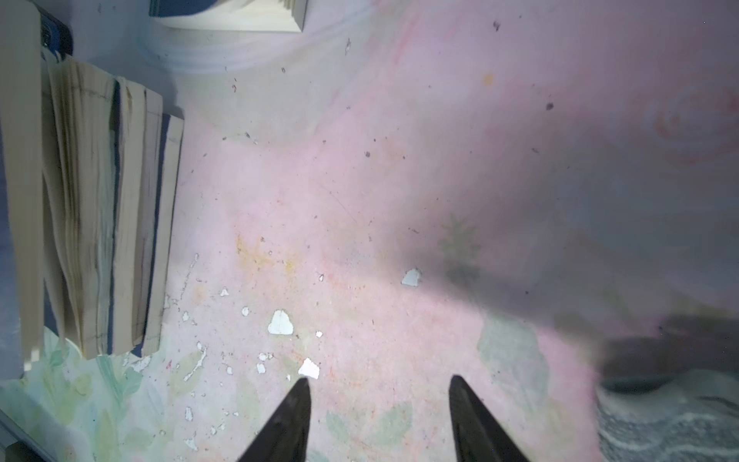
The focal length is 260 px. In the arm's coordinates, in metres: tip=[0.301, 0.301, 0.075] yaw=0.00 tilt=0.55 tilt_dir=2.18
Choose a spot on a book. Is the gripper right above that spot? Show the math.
Book: pixel (209, 15)
Where the gripper would land: (412, 326)
Gap right in the image: about -0.137 m
Gap up in the image: about 0.187 m
Image right, in the arm's axes = (cos(yaw), sin(yaw)) = (cos(0.00), sin(0.00)) = (1.000, 0.000)
Image up, in the arm's axes = (-sin(yaw), cos(yaw)) = (0.000, 1.000)
Move = gap right * image right + gap up * image up = -0.137 * (1.000, 0.000) + 0.187 * (0.000, 1.000) = (-0.137, 0.187) m
Goal = tip + move = (0.301, 0.301) + (-0.137, 0.187) = (0.164, 0.488) m
Distance to move = sqrt((-0.137)^2 + 0.187^2) = 0.232 m
Lined up (within 0.02 m)? 0.232 >= 0.02, so no
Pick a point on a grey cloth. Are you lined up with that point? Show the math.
Grey cloth: pixel (671, 419)
Where the gripper would land: (412, 326)
Gap right in the image: about 0.116 m
Gap up in the image: about -0.026 m
Image right, in the arm's axes = (cos(yaw), sin(yaw)) = (cos(0.00), sin(0.00)) = (1.000, 0.000)
Image up, in the arm's axes = (-sin(yaw), cos(yaw)) = (0.000, 1.000)
Move = gap right * image right + gap up * image up = 0.116 * (1.000, 0.000) + (-0.026) * (0.000, 1.000) = (0.116, -0.026) m
Goal = tip + move = (0.301, 0.301) + (0.116, -0.026) = (0.417, 0.275) m
Distance to move = sqrt(0.116^2 + (-0.026)^2) = 0.119 m
Lined up (within 0.02 m)? 0.119 >= 0.02, so no
